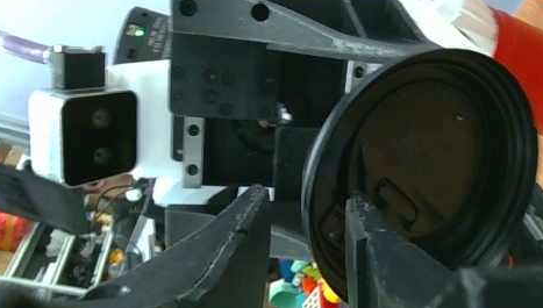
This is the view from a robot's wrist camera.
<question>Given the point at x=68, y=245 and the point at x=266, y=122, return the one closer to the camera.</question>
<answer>point at x=266, y=122</answer>
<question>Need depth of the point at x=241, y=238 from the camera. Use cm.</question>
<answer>10.3</answer>
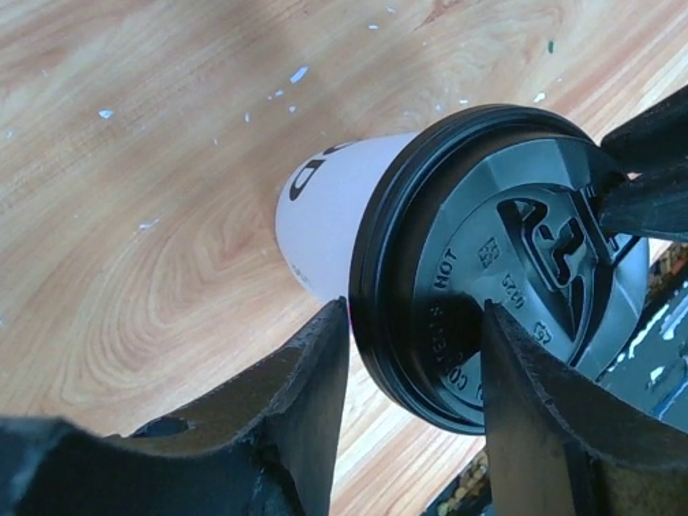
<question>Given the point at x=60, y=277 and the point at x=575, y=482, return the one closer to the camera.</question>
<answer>point at x=575, y=482</answer>
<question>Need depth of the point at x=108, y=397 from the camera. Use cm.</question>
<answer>22.7</answer>
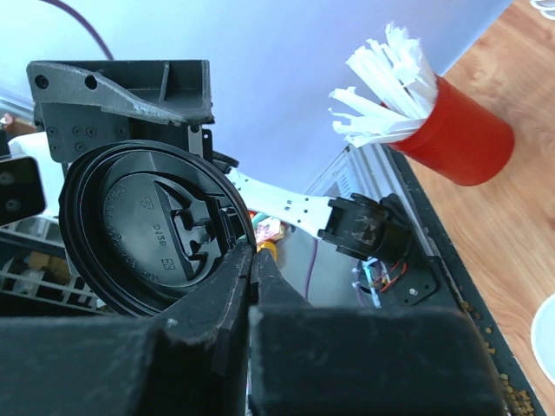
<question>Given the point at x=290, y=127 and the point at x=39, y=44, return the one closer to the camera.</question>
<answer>point at x=39, y=44</answer>
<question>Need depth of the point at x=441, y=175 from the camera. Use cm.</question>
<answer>59.0</answer>
